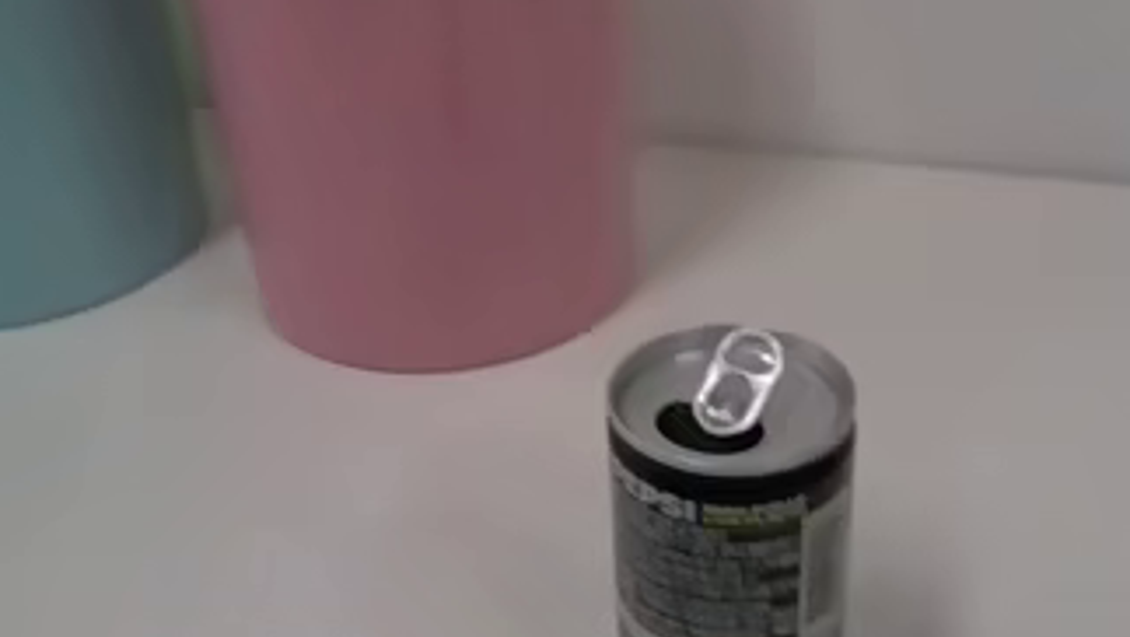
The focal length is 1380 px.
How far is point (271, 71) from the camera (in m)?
0.43
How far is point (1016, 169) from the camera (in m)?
0.57
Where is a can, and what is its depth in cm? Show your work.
Position in the image: (729, 484)
Edges: (617, 565), (844, 565)
Span in pixels = 844 − 617 = 227 px
Real span ≈ 4.8 cm
Distance from the camera = focal length × real span / span in pixels = 1380 × 4.8 / 227 = 29.2 cm
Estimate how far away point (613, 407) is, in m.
0.29
